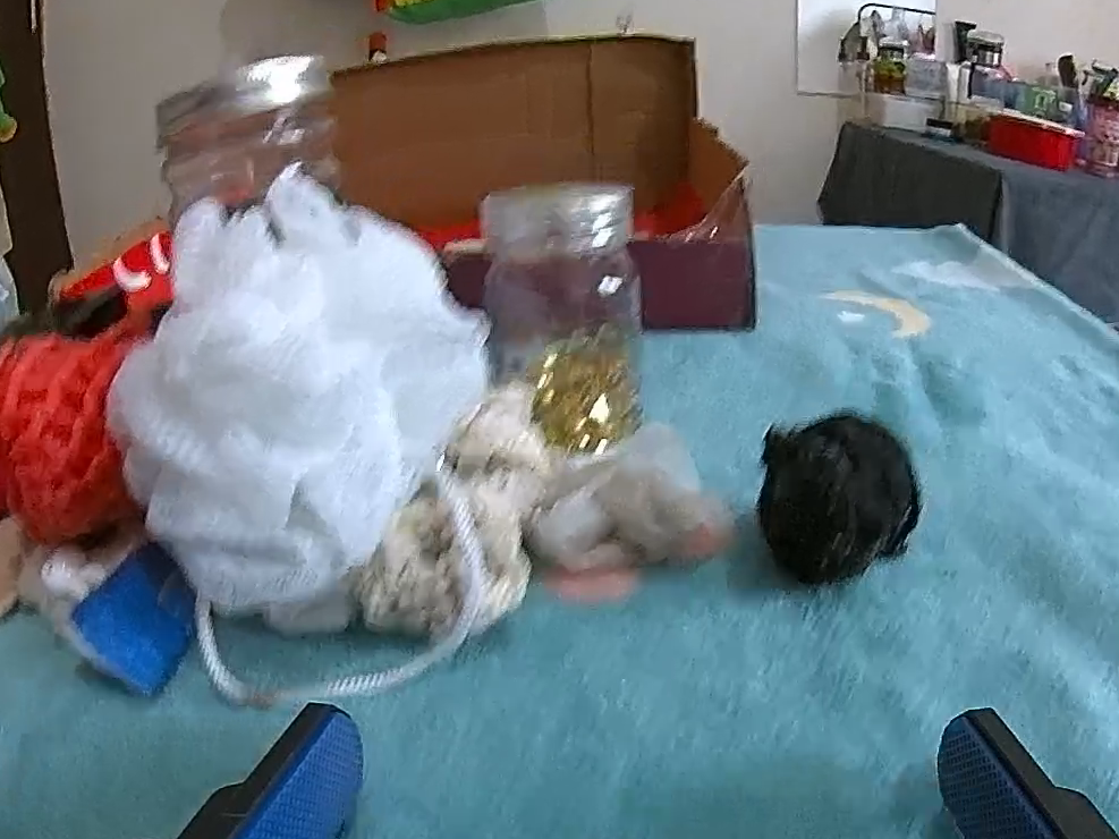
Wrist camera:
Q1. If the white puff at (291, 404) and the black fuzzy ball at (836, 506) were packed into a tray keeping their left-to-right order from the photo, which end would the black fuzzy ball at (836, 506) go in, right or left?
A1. right

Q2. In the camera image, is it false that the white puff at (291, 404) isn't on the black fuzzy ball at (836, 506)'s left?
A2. yes

